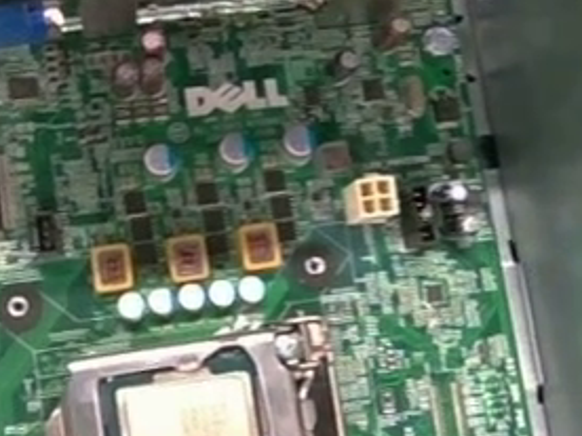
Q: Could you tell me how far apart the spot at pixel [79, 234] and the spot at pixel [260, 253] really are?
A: 2 in.
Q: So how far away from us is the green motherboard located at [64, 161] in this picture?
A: 8 in.
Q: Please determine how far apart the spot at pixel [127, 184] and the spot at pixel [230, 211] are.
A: 1 in.
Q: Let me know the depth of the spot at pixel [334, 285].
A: 9 in.
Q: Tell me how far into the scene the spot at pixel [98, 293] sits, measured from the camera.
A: 8 in.
